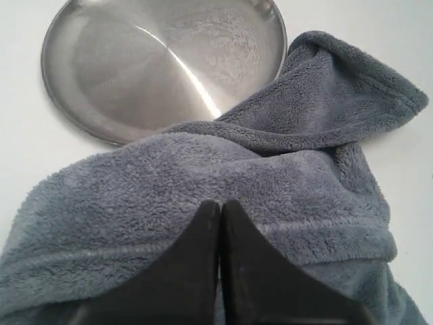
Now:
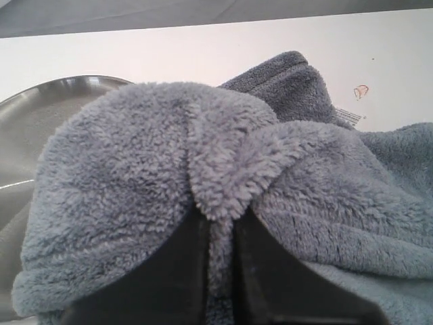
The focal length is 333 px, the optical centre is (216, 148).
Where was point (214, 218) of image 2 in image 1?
moved
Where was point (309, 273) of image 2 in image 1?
on the gripper
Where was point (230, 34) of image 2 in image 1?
out of view
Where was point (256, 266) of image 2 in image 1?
on the gripper
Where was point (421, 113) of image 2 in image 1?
out of view
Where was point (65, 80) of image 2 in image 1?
out of view
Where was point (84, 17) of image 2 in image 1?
out of view
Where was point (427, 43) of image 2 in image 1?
out of view
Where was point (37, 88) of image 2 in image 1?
out of view
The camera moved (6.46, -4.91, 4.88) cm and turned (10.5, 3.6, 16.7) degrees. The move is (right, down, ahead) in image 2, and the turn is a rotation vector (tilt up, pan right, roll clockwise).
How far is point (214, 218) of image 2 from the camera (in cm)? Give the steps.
In image 1: it moved, so can't triangulate
Depth ≈ 9.8 cm
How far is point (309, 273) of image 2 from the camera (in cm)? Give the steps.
In image 1: it moves with the camera, so can't triangulate
Depth ≈ 7.0 cm
